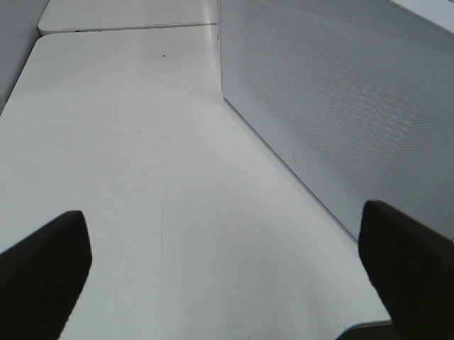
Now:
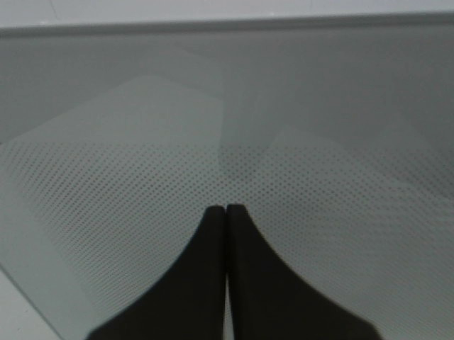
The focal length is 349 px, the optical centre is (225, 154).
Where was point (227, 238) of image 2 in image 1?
on the gripper
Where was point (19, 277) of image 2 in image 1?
[220, 47]
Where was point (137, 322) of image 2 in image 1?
on the gripper
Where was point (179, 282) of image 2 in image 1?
on the gripper
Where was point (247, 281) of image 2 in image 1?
on the gripper
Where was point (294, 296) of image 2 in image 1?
on the gripper
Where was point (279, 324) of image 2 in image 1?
on the gripper
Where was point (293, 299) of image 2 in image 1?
on the gripper
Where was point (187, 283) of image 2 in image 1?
on the gripper
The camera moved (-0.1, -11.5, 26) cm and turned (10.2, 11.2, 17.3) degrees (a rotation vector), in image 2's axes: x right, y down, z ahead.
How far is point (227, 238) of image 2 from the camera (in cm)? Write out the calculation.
In image 1: it moves with the camera, so can't triangulate
Estimated depth: about 10.0 cm
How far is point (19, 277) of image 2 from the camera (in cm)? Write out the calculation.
In image 1: (220, 47)
Lens distortion: small
With the camera's turn undone = (220, 47) rotated by (-10.2, -11.2, -17.3) degrees = (131, 126)
Parallax in y = 126 - 277 = -151 px
Pixels from centre = 126 - 154 = -28 px
Depth = (focal length * move down - pixels from centre * move ahead) / parallax = (349 * (-11.5) - (-28) * 26) / (-151) = (-4013.5 - (-728)) / (-151) = -3285.5 / (-151) = 21.8 cm
